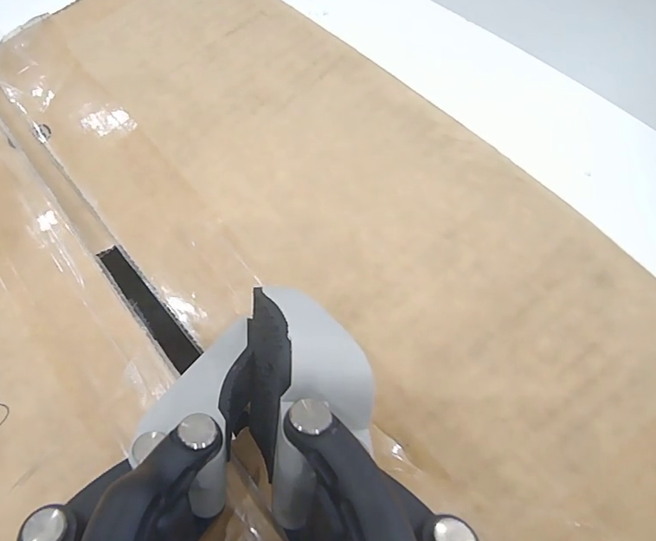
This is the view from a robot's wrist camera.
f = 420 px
**Question:** which is deeper the spot at (214, 131) or the spot at (96, 199)
Options: the spot at (214, 131) | the spot at (96, 199)
**Answer:** the spot at (214, 131)

**Question:** what is distance of the spot at (289, 67) to the camera
Options: 9.2 centimetres | 17.8 centimetres | 4.7 centimetres | 34.5 centimetres
**Answer:** 17.8 centimetres

**Question:** Verify: the spot at (219, 151) has smaller depth from the camera than the spot at (489, 41).
Options: No | Yes
**Answer:** Yes

**Question:** Give an estimate of the distance between the spot at (214, 131) and the spot at (219, 151). In centimetres, please.
**Answer:** 1.0 centimetres.

